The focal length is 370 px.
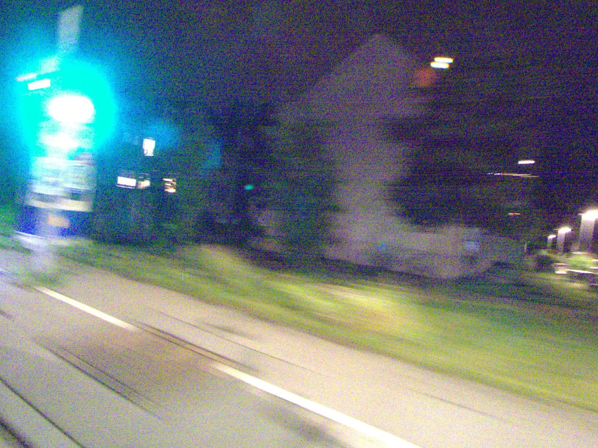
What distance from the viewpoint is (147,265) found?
7.84m

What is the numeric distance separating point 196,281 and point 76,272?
6.76 feet

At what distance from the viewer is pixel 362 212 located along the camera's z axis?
17.4 meters

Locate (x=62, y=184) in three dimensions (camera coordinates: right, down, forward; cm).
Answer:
(-519, -83, 855)

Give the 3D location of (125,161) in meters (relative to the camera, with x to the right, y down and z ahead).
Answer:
(-13.30, -4.66, 29.52)

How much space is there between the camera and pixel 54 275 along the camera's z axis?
18.5 feet

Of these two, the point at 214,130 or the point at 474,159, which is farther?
the point at 214,130

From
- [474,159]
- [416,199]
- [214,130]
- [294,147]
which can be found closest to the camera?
[474,159]

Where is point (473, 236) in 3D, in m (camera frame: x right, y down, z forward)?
(8.79, 0.62, 17.97)

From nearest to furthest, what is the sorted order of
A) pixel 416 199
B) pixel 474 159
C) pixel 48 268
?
pixel 48 268 → pixel 474 159 → pixel 416 199

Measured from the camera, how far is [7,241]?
8.75 m

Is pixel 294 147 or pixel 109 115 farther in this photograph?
pixel 109 115

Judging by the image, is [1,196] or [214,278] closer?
[214,278]

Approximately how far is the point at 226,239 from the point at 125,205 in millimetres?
6600

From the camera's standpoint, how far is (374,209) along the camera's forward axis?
17065mm

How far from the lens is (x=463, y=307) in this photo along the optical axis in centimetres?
758

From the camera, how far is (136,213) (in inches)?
582

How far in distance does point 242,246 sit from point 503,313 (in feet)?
42.6

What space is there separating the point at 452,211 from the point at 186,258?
5853 millimetres

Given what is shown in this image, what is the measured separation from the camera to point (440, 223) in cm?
880

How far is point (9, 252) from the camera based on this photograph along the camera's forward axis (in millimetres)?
7838

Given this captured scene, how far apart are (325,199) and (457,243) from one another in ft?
25.5

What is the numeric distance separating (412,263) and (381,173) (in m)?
4.26
